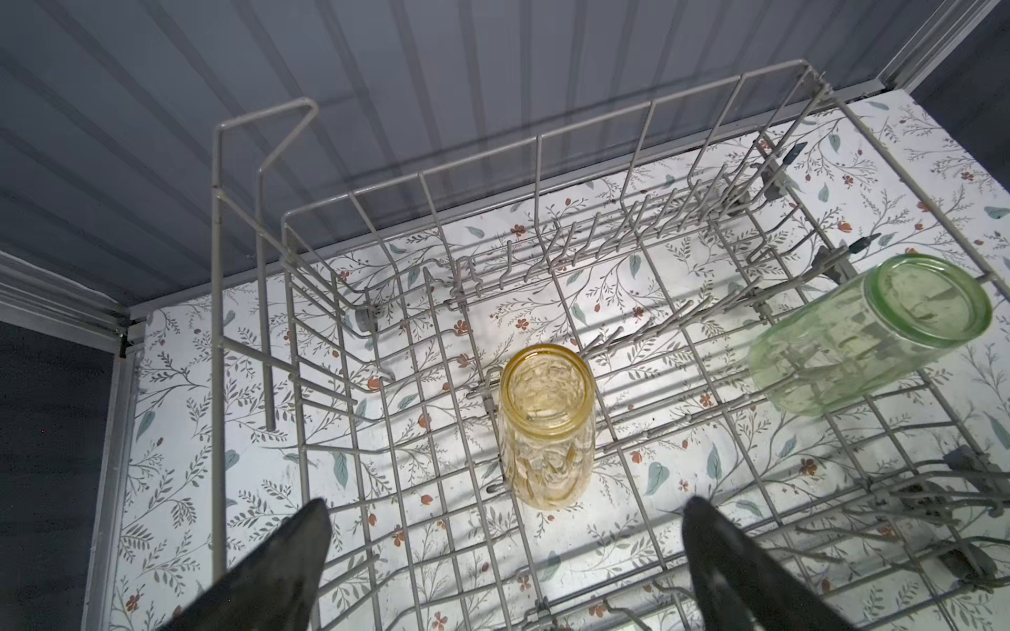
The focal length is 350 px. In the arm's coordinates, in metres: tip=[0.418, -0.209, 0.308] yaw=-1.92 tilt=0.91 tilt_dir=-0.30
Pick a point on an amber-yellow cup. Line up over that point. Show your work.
Amber-yellow cup: at (547, 431)
Where the gripper would land: (522, 499)
Offset right in the image ≈ 0.018 m
Offset up in the image ≈ 0.035 m
Image right, in the arm's axes = (cos(yaw), sin(yaw)) = (cos(-1.92), sin(-1.92)) = (-0.342, -0.940)
Image up, in the arm's axes = (-sin(yaw), cos(yaw)) = (0.940, -0.342)
Move = offset right × image right + offset up × image up = 0.018 × (-0.342, -0.940) + 0.035 × (0.940, -0.342) = (0.027, -0.029) m
New position = tip + move = (0.418, -0.209) + (0.027, -0.029) = (0.445, -0.238) m
Distance to move = √(0.027² + (-0.029)²) = 0.040 m
Lined up to begin with (within 0.02 m)? 0.040 ≥ 0.02, so no
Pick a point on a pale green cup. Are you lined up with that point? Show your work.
Pale green cup: at (841, 344)
Where the gripper would land: (522, 499)
Offset right in the image ≈ 0.231 m
Offset up in the image ≈ 0.093 m
Image right, in the arm's axes = (cos(yaw), sin(yaw)) = (cos(-1.92), sin(-1.92)) = (-0.342, -0.940)
Image up, in the arm's axes = (-sin(yaw), cos(yaw)) = (0.940, -0.342)
Move = offset right × image right + offset up × image up = 0.231 × (-0.342, -0.940) + 0.093 × (0.940, -0.342) = (0.008, -0.249) m
New position = tip + move = (0.418, -0.209) + (0.008, -0.249) = (0.426, -0.458) m
Distance to move = √(0.008² + (-0.249)²) = 0.249 m
Lined up (within 0.02 m)? 0.249 ≥ 0.02, so no
